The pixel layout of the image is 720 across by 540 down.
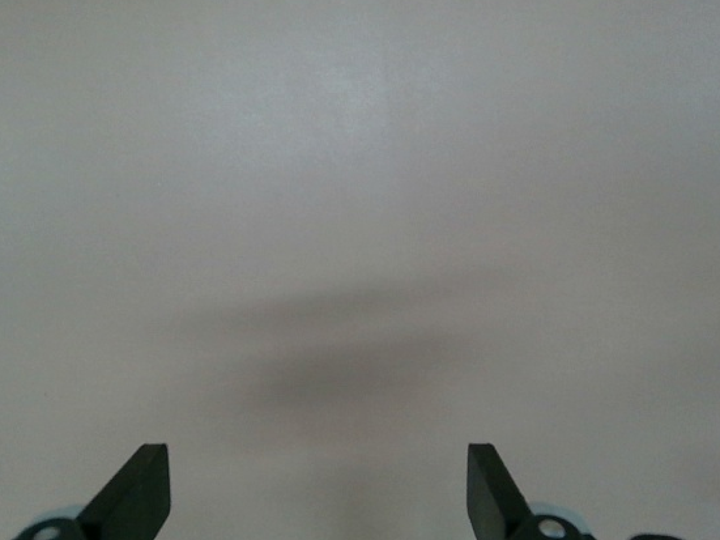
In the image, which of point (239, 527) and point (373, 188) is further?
point (239, 527)

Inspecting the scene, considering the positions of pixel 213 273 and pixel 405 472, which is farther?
pixel 405 472

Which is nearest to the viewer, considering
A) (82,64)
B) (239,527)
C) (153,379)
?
(82,64)

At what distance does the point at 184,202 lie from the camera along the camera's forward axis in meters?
0.572

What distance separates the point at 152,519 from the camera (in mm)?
140

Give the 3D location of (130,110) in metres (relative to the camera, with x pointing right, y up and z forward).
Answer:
(-0.255, 0.177, 0.550)

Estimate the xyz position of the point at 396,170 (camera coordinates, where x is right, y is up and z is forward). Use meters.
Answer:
(0.041, 0.113, 0.576)

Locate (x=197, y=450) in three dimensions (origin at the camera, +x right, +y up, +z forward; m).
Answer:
(-0.202, -0.224, 0.627)

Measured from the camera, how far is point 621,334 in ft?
2.048

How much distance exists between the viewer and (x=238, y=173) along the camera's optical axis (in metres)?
0.568

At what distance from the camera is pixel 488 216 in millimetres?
590

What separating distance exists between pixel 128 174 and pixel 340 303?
0.927 ft

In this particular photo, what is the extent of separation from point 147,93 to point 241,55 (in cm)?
11.2

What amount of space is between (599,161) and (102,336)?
61.8cm

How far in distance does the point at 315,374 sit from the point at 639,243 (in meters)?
0.418

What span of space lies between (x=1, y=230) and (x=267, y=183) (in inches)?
12.20

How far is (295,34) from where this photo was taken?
544 millimetres

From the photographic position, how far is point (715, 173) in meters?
0.593

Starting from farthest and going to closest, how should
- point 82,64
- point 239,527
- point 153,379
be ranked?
point 239,527, point 153,379, point 82,64

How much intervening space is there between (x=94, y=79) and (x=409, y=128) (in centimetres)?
35.1

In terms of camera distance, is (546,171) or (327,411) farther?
(327,411)

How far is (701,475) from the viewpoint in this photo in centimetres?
66.5

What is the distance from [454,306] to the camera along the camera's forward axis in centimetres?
60.8
